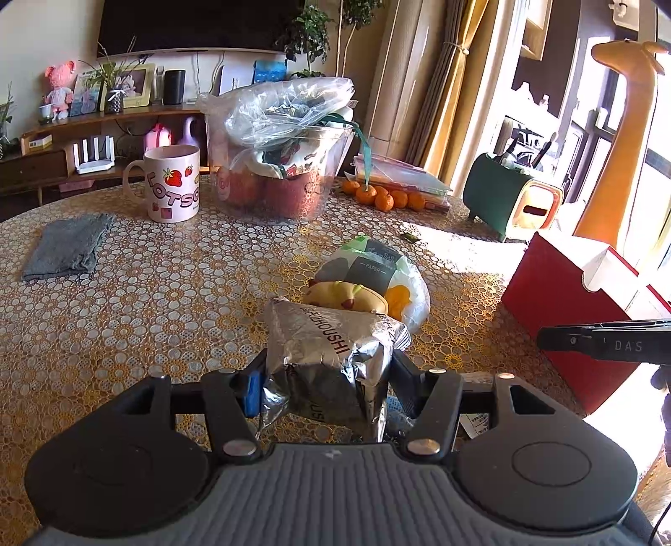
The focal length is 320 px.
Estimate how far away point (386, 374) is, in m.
0.12
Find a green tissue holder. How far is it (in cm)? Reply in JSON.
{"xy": [508, 202], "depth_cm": 50.9}
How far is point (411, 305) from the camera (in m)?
0.28
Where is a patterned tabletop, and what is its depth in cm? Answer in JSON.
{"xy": [168, 294], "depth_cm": 28.8}
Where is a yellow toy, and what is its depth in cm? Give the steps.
Position in the image: (344, 296)
Opposite edges: (306, 291), (387, 300)
Size in pixels = √((387 - 306)² + (300 - 291)²) = 81 px
Real size ≈ 7.1 cm
Depth = focal length · real size / size in pixels = 320 · 7.1 / 81 = 28.0 cm
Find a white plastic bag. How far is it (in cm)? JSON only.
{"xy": [378, 269], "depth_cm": 30.6}
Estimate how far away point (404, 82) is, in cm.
147.8
